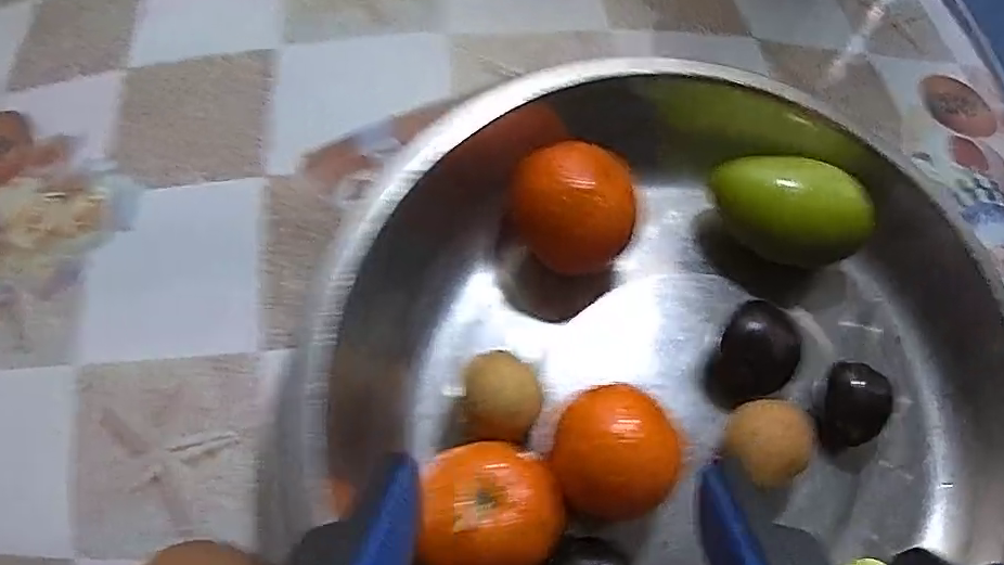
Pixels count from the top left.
With the gripper fingers opening to 0.7 in, is the green fruit located at column 796, row 210 too wide to fit between them? Answer yes or no.
Yes.
Is the orange located at column 573, row 191 narrow enough for the fingers, given they open to 0.99 in? Answer yes or no.
No.
In the wrist camera image, does the orange located at column 573, row 191 need to be moved right or left to be at the green fruit located at column 796, row 210?
right
